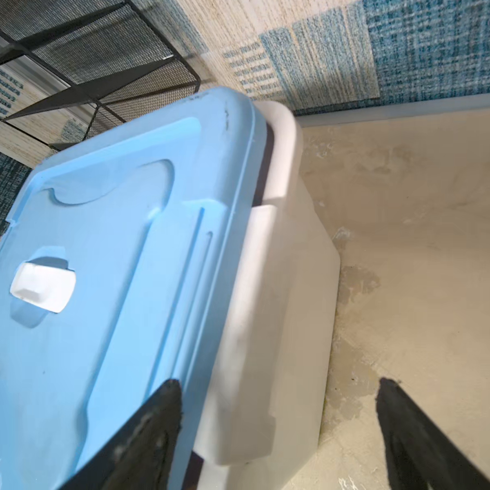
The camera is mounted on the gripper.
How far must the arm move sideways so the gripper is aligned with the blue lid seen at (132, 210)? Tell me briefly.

Probably 0.085 m to the left.

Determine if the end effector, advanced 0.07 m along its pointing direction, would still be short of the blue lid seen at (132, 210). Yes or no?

Yes

